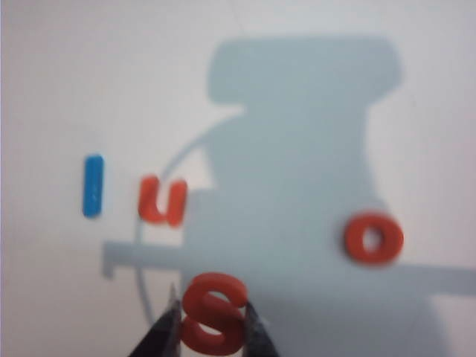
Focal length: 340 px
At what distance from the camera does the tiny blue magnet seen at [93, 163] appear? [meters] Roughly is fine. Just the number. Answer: 0.16
